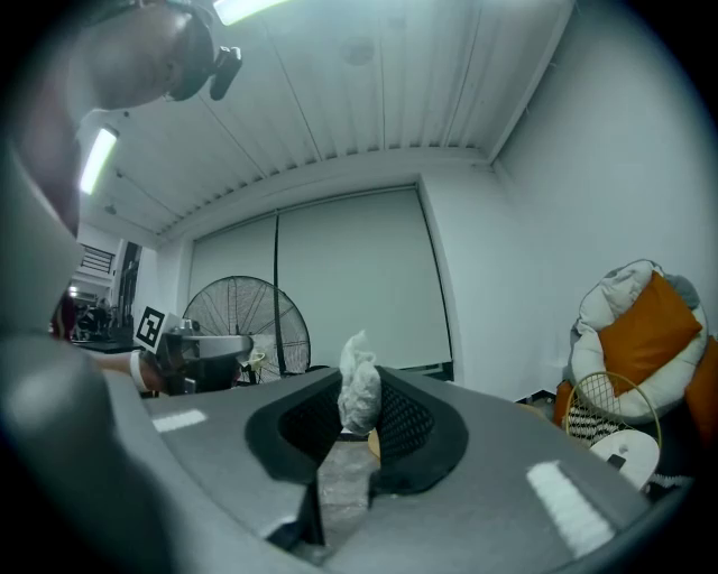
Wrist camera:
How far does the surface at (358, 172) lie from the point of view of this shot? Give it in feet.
Relative to the camera, the surface at (358, 172) sits at a depth of 5.2 feet.
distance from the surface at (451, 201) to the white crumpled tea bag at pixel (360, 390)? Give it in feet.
From the surface at (451, 201) to the white crumpled tea bag at pixel (360, 390) it is 6.2 feet.
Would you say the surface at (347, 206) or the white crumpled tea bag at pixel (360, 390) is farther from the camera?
Between the surface at (347, 206) and the white crumpled tea bag at pixel (360, 390), the one lying at greater depth is the surface at (347, 206).
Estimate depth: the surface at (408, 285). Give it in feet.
In this image, the depth of the surface at (408, 285) is roughly 5.2 feet.
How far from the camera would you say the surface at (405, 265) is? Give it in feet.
From the lens, the surface at (405, 265) is about 5.3 feet away.
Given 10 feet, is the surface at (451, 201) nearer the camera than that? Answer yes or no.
yes
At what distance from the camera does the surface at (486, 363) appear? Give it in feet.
The surface at (486, 363) lies at roughly 3.9 feet from the camera.
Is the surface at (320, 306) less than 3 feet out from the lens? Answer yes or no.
no
